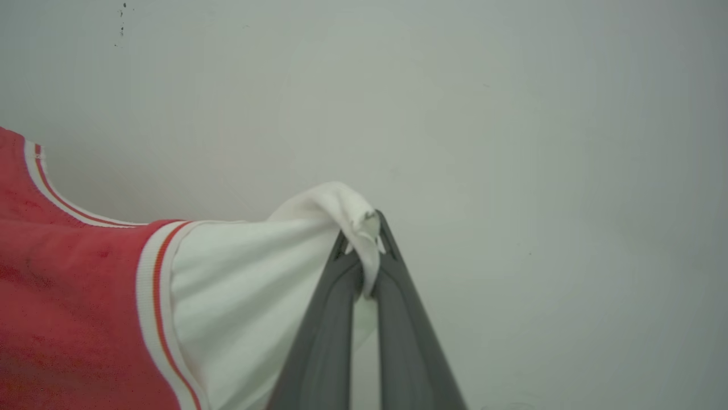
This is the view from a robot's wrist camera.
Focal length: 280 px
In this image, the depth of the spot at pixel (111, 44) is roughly 30.1 cm.
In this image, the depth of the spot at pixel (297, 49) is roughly 31.3 cm.
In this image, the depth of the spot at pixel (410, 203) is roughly 36.3 cm.
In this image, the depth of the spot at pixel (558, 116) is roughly 32.5 cm.
